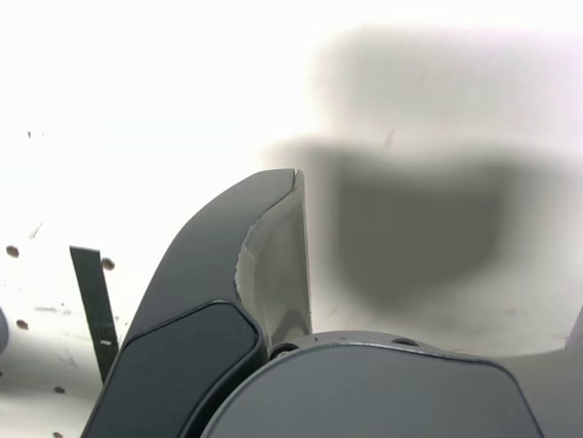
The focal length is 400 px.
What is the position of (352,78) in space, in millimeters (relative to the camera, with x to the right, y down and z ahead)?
(28, -64, 179)

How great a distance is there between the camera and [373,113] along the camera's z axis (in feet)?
0.610

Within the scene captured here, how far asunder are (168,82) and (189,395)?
0.166m

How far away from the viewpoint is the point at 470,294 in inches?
9.00

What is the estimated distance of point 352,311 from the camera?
24.6 cm

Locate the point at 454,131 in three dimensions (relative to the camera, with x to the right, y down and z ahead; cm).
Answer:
(7.7, -4.1, 18.5)

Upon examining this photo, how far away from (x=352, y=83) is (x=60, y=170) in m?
0.167

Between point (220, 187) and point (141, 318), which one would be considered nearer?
point (141, 318)

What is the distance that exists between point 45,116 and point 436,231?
21.5 cm

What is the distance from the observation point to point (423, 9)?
16.2 centimetres

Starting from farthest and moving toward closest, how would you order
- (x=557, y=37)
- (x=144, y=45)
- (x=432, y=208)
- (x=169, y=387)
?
(x=432, y=208) > (x=144, y=45) > (x=557, y=37) > (x=169, y=387)

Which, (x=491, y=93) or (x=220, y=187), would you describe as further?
(x=220, y=187)

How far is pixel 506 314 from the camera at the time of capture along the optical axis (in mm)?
232

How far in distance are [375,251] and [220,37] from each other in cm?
13.5

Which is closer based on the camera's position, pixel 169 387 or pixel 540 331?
pixel 169 387

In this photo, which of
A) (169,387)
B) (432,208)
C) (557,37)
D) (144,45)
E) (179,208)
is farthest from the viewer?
(179,208)

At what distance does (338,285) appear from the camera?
0.780 ft

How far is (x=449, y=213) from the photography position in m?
0.206

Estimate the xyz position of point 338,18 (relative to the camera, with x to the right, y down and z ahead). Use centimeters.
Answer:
(2.0, -8.6, 16.8)

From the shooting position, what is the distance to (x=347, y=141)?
194 mm

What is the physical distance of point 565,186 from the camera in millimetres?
191

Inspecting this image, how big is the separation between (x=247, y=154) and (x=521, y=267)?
0.525 ft

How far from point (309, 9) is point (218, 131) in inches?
2.81
